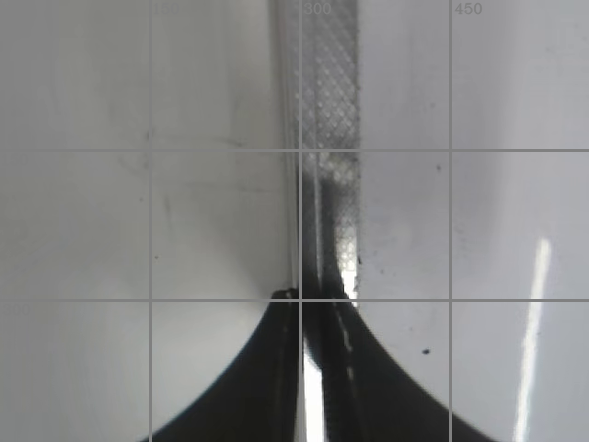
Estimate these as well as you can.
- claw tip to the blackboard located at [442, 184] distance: 5 centimeters
